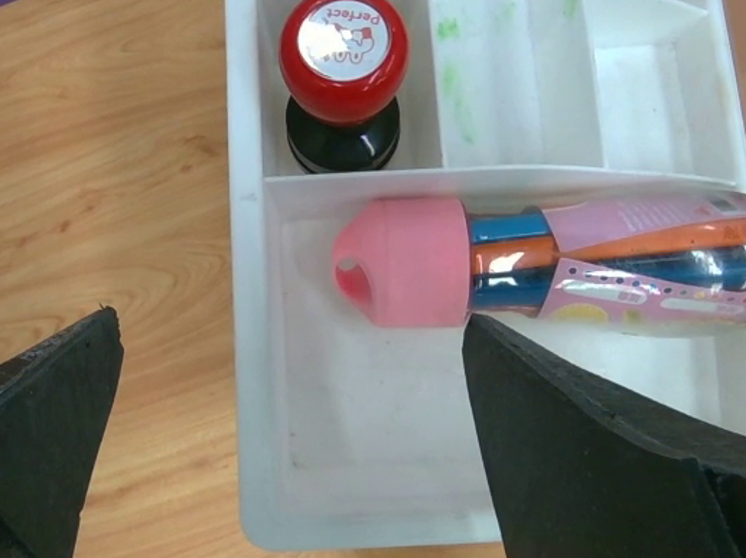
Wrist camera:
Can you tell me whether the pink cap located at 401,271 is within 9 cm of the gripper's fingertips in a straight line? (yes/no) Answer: yes
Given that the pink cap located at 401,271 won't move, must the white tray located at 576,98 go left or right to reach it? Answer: left
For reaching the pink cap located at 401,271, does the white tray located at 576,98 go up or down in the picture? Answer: down
